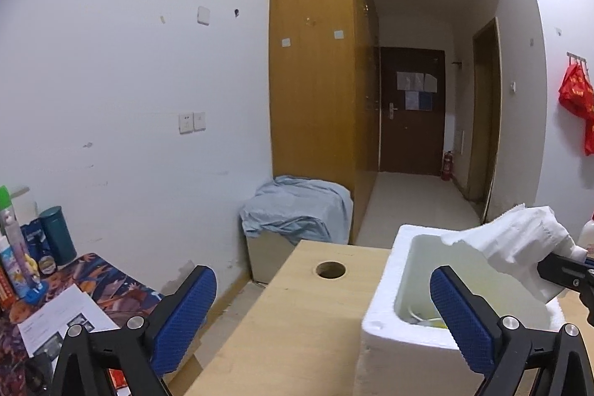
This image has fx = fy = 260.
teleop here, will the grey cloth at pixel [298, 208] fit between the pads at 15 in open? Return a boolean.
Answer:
false
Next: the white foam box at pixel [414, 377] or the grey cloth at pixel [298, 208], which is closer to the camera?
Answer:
Looks like the white foam box.
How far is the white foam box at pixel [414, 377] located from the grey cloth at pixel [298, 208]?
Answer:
That's roughly 1277 mm.
